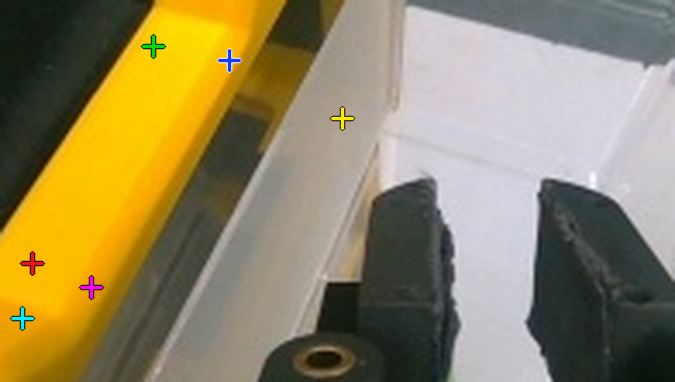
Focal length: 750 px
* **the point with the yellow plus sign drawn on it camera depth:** 16.4 centimetres
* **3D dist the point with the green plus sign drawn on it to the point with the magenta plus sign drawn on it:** 3.8 centimetres
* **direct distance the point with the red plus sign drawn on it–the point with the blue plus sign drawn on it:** 4.1 centimetres
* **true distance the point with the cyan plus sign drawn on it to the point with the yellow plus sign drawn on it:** 8.6 centimetres
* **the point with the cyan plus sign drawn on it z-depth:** 9.3 centimetres
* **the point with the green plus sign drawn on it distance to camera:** 11.6 centimetres
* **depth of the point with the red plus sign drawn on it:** 9.8 centimetres
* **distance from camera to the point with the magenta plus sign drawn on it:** 9.8 centimetres
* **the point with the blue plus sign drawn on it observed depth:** 11.7 centimetres
